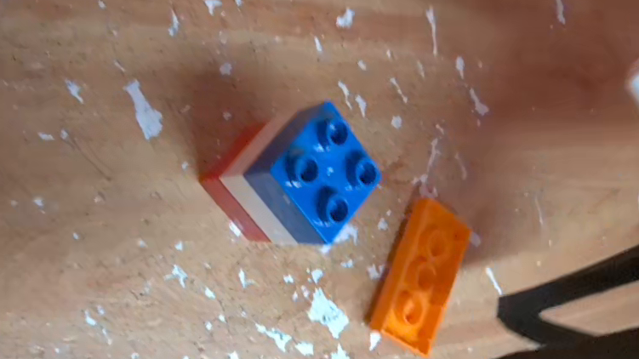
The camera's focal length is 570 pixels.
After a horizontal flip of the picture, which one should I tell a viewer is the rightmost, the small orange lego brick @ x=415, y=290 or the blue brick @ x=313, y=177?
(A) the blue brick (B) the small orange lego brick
A
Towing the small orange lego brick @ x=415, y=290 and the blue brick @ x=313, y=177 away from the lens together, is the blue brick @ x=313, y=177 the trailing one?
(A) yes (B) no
A
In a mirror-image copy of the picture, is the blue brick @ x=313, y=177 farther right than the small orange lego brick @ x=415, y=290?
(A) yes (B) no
A
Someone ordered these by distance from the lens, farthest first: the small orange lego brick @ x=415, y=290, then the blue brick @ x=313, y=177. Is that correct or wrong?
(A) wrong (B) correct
B
